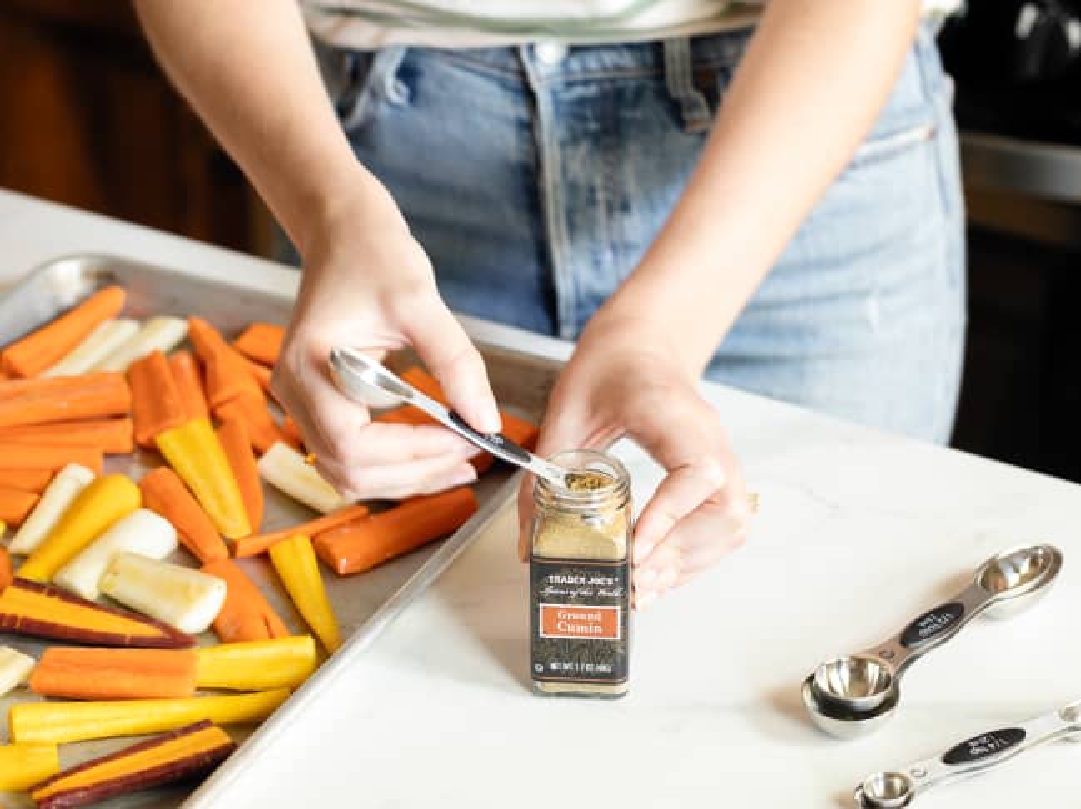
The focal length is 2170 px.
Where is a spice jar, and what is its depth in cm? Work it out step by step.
Position in the image: (582, 578)
Edge pixels: (578, 694), (585, 451)
Apparent span = √((585 - 578)² + (694 - 451)²) = 243 px
Actual span ≈ 9.6 cm
Depth = focal length · actual span / apparent span = 2170 · 9.6 / 243 = 85.7 cm
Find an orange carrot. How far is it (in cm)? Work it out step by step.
Position in the image: (114, 673)
Edge pixels: (30, 673), (195, 673)
Apparent span = 195 - 30 = 165 px
Actual span ≈ 6.9 cm
Depth = focal length · actual span / apparent span = 2170 · 6.9 / 165 = 90.7 cm
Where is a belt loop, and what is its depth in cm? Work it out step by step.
Position in the image: (685, 85)
Edge pixels: (670, 39), (700, 130)
Apparent span = √((700 - 670)² + (130 - 39)²) = 96 px
Actual span ≈ 5.1 cm
Depth = focal length · actual span / apparent span = 2170 · 5.1 / 96 = 115.3 cm
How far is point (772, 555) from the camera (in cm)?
96.1
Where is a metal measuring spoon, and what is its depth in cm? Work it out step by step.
Position in the image: (923, 635)
Edge pixels: (813, 718), (1060, 551)
Apparent span = √((1060 - 813)² + (718 - 551)²) = 298 px
Actual span ≈ 12.3 cm
Depth = focal length · actual span / apparent span = 2170 · 12.3 / 298 = 89.6 cm
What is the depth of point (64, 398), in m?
1.076
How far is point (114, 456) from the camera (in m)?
1.075
